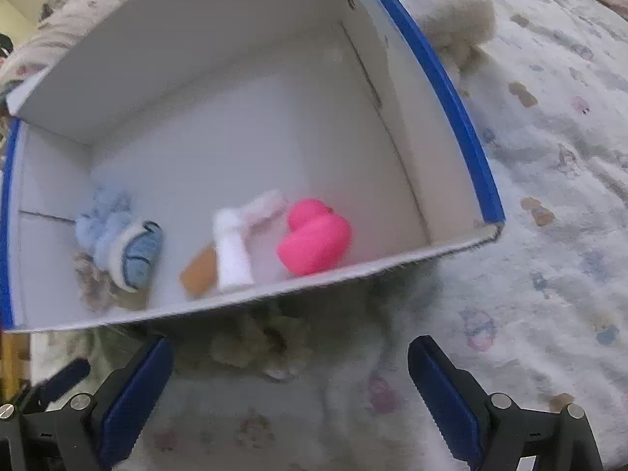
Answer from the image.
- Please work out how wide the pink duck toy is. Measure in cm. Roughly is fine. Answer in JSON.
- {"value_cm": 4}
